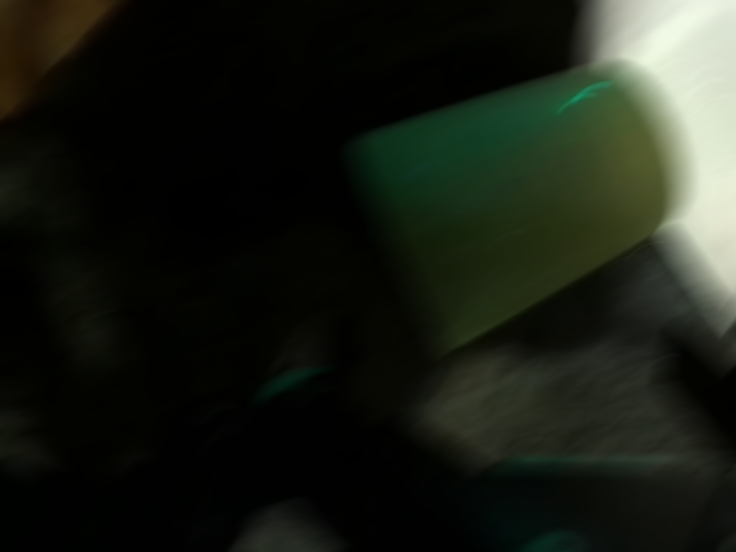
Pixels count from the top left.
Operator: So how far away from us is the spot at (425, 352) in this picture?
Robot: around 24.0 centimeters
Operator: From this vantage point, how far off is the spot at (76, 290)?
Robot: around 25.2 centimeters
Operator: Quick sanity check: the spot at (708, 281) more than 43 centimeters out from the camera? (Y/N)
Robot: N
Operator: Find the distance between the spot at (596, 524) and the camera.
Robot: around 8.1 centimeters
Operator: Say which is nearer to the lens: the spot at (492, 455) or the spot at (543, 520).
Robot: the spot at (543, 520)
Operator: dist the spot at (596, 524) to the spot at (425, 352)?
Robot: around 16.0 centimeters
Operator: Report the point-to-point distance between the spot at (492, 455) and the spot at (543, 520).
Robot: around 18.8 centimeters
